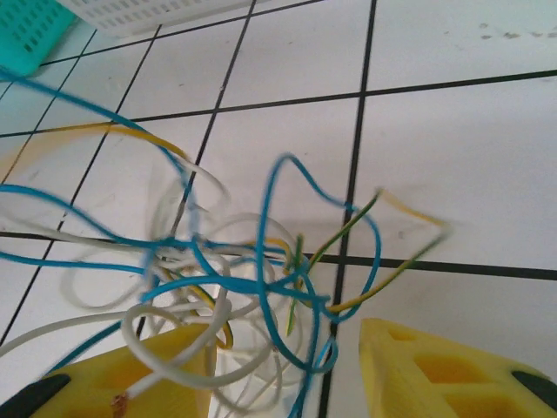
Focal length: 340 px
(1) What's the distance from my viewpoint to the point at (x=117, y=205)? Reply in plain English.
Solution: I'd estimate 22.7 centimetres.
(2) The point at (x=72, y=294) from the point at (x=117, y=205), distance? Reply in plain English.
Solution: 6.1 centimetres
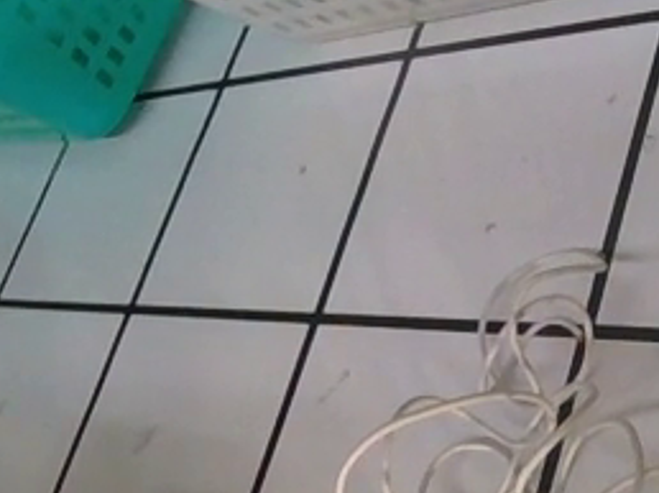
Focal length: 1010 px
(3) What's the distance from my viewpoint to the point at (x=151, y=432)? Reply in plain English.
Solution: I'd estimate 35.2 centimetres.
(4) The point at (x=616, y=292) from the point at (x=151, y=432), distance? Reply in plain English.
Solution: 17.4 centimetres
